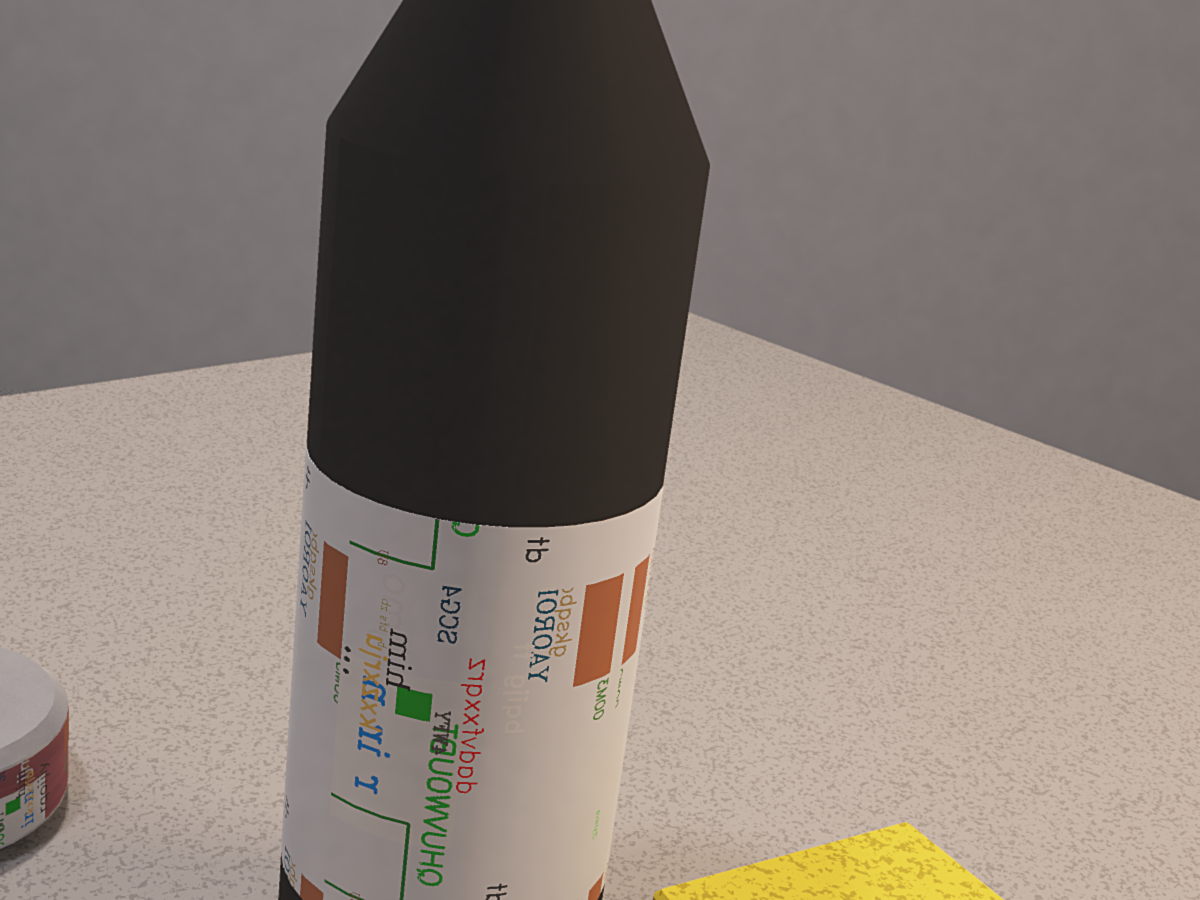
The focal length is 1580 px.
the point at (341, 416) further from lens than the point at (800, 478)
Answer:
No
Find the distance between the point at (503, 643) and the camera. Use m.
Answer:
Roughly 0.358 metres.
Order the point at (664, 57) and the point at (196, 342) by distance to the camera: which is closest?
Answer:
The point at (664, 57) is nearer the lens.
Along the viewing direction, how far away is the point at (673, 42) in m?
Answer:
Depth: 2.778 metres.
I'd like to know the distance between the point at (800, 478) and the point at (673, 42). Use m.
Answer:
My estimate is 2.063 metres.
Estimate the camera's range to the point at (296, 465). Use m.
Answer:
About 0.779 metres from the camera.
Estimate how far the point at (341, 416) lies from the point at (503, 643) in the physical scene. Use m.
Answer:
Close to 0.063 metres.
